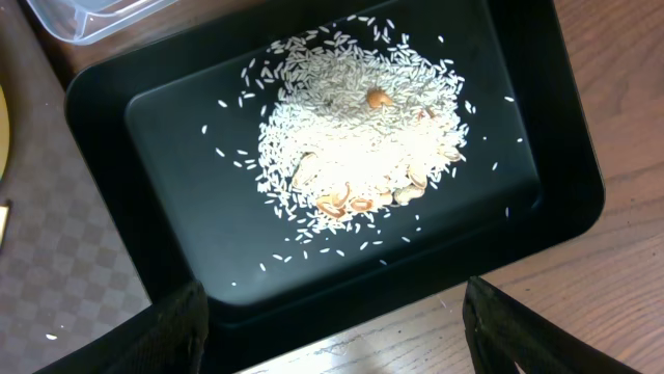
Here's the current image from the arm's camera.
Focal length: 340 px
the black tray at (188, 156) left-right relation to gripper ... Left.
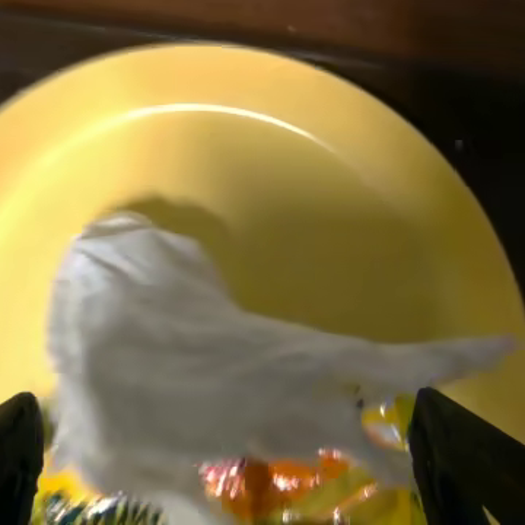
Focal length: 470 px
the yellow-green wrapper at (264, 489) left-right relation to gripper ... Right.
